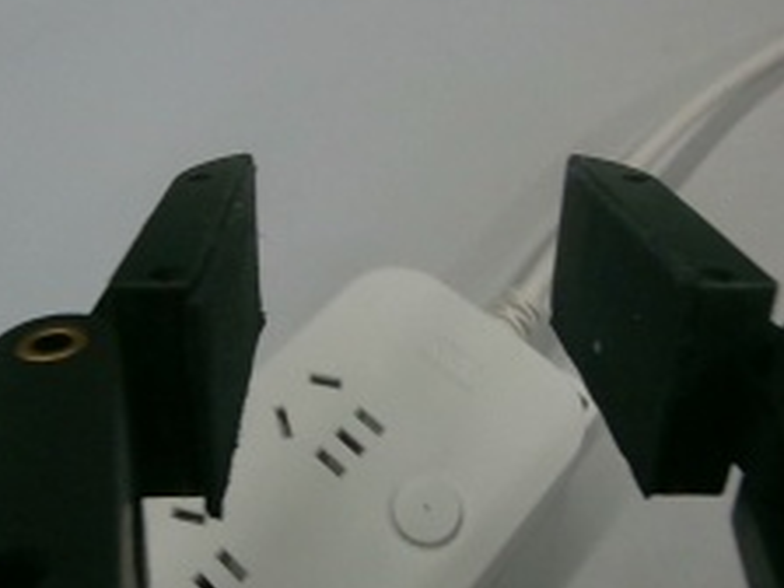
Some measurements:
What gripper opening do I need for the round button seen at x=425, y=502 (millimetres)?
14 mm.
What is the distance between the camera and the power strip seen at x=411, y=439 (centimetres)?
16.8 cm.
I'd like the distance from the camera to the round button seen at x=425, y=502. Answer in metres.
0.160 m.
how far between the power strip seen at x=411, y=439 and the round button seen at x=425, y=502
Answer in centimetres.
1.4 cm.
